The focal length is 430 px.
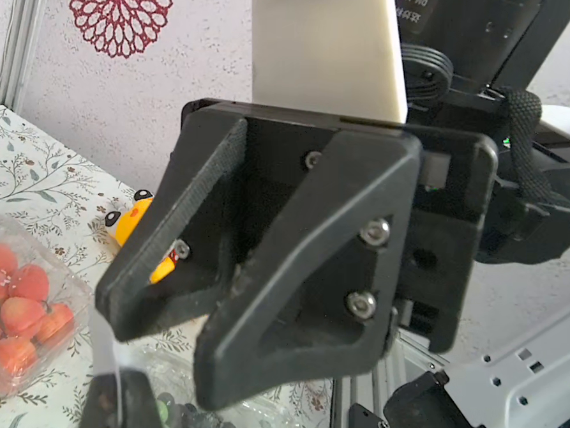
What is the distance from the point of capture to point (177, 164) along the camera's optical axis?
130mm

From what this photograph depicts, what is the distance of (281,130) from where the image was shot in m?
0.143

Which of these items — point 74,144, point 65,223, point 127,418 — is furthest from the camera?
point 74,144

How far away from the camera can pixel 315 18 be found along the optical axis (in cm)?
13.9

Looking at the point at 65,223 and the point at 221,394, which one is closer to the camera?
the point at 221,394

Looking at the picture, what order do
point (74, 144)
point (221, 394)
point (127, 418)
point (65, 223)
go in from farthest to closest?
point (74, 144), point (65, 223), point (221, 394), point (127, 418)

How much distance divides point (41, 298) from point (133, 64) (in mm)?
461

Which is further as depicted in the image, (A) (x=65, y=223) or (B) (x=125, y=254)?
(A) (x=65, y=223)

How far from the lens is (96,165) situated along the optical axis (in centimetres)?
71.8

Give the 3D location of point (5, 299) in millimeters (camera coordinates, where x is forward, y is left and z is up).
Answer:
(364, 261, -82)

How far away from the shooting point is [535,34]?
200 millimetres

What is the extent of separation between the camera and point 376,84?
147 millimetres

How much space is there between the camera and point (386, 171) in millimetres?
128

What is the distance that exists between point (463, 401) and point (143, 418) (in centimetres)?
43.4

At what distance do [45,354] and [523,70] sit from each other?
1.244 ft

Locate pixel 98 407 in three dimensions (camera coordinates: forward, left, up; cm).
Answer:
(7.4, 3.2, -3.2)

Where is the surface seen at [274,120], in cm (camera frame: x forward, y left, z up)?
(14.4, 0.4, 2.8)

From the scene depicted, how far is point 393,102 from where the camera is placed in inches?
5.85

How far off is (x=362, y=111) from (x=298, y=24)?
34 mm

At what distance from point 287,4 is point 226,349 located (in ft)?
0.328

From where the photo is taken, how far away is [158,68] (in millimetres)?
703

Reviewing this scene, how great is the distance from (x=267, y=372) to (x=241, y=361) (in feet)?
0.050
